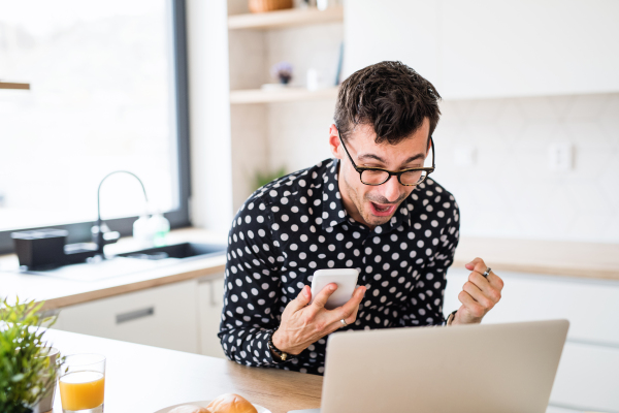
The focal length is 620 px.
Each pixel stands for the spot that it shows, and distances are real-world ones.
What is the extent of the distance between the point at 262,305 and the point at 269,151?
7.11ft

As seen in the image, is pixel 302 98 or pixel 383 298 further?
pixel 302 98

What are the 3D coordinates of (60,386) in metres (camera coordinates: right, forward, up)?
(-0.37, 0.91, -0.26)

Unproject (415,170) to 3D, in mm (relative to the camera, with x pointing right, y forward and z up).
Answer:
(224, 1318, 75)

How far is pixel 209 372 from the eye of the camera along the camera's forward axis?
3.95 feet

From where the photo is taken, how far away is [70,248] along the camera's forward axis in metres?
2.61

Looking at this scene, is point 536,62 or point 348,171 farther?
point 536,62

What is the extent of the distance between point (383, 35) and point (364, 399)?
212 centimetres

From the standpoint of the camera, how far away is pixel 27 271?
2.26 meters

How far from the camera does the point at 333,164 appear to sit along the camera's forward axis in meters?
1.54

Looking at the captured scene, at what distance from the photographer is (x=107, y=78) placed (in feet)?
9.79

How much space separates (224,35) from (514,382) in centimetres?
267

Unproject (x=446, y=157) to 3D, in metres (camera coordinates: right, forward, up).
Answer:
(0.66, 3.01, 0.24)

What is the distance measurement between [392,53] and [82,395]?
2.11 m

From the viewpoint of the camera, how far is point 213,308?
8.28 feet

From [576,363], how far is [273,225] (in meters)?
1.42

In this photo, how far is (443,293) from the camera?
1.63 meters

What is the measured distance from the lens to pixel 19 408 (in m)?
0.75

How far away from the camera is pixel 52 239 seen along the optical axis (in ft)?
7.70

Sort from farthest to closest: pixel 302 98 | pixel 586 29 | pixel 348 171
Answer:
pixel 302 98 > pixel 586 29 > pixel 348 171

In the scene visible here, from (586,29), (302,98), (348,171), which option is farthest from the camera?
(302,98)

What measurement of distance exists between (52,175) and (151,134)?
604mm
